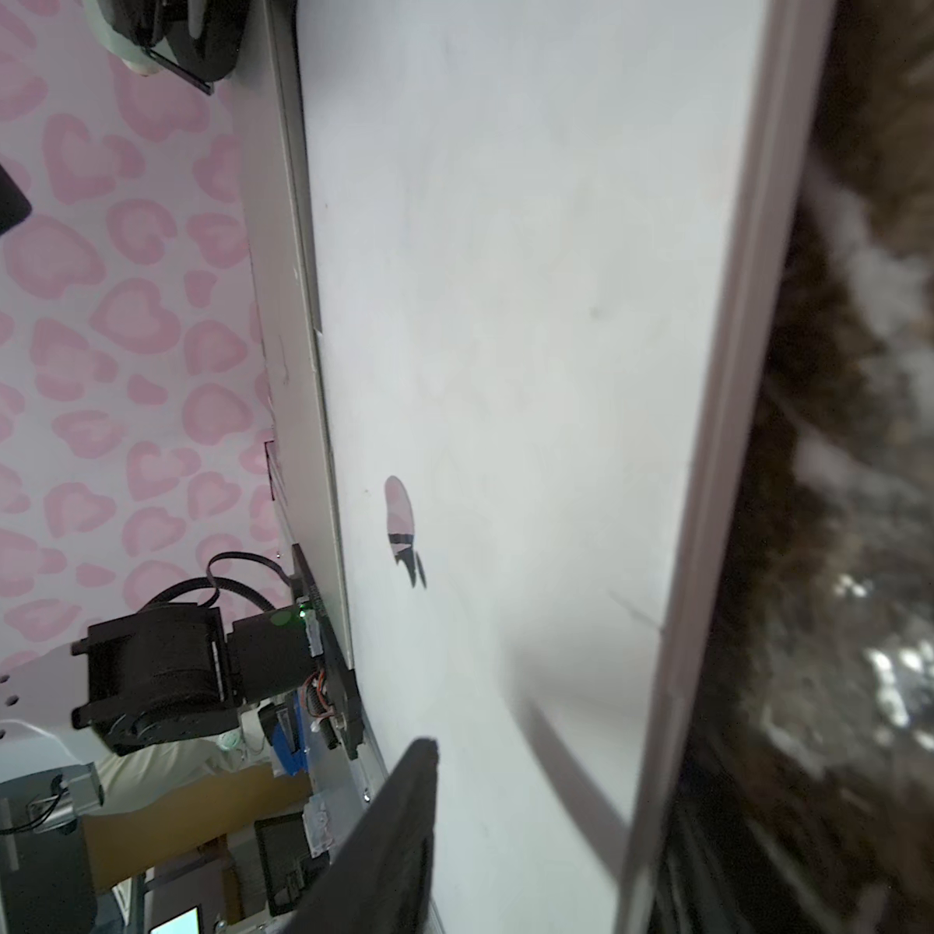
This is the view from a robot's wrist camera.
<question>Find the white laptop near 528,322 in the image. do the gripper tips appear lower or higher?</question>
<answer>The gripper tips are lower in the image.</answer>
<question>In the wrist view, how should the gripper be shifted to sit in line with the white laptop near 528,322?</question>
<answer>You'd go 3 mm left and 71 mm up.</answer>
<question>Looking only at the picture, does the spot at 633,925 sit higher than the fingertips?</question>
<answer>No.</answer>
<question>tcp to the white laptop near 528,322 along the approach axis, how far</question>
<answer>19 mm in the pointing direction.</answer>
